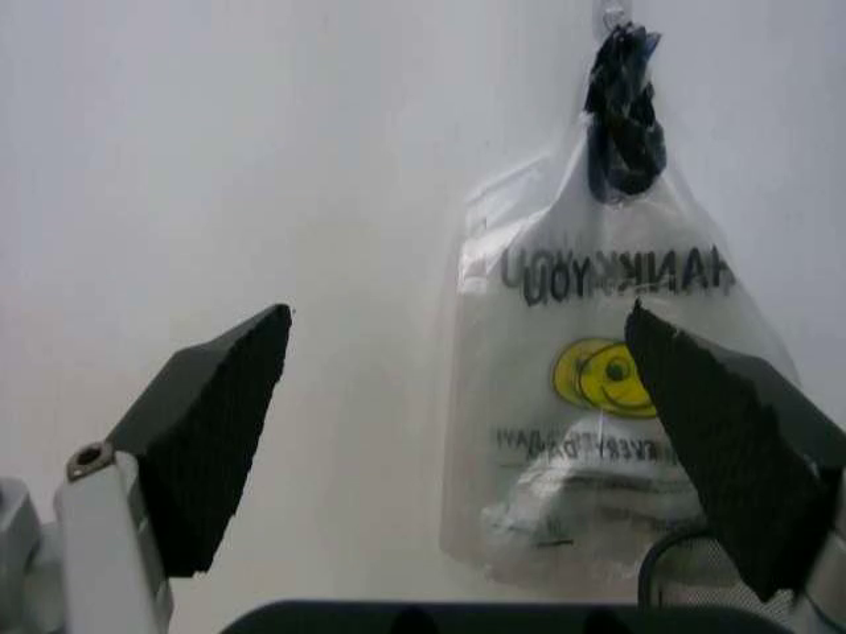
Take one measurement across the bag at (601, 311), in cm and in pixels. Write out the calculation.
Real size ≈ 30.5 cm
Endpoints: (458, 302), (766, 322)
Size in the image = √((766 - 458)² + (322 - 302)²) = 309 px
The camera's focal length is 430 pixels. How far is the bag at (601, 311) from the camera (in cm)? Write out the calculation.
Depth = focal length · real size / size in the image = 430 · 30.5 / 309 = 42.4 cm
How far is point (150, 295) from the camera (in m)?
0.438
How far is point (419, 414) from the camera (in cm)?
48.3
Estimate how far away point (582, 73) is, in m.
0.435
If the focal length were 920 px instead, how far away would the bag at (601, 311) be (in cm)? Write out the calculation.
Depth = focal length · real size / size in the image = 920 · 30.5 / 309 = 90.8 cm
